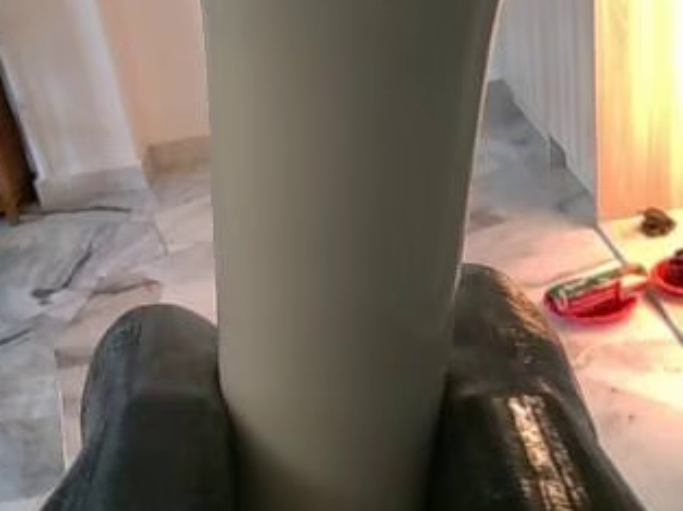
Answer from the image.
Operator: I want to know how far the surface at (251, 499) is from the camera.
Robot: 3.1 in
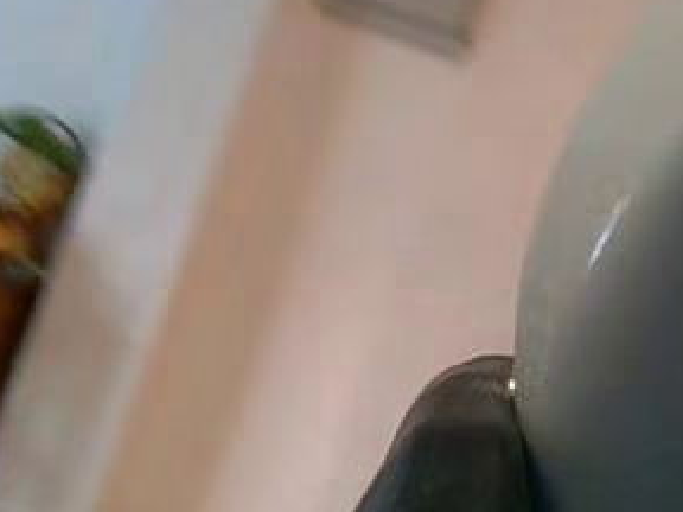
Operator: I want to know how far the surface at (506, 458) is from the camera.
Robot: 2.8 in
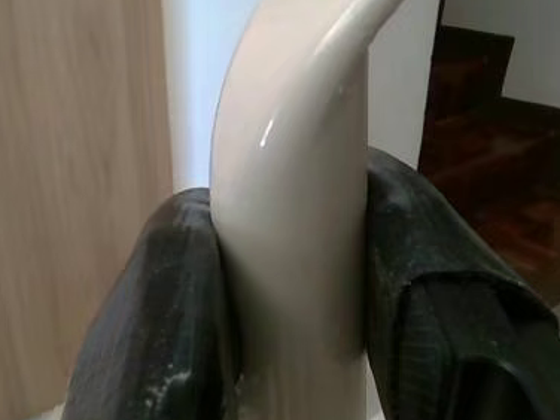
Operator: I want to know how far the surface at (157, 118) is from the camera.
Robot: 38.5 in
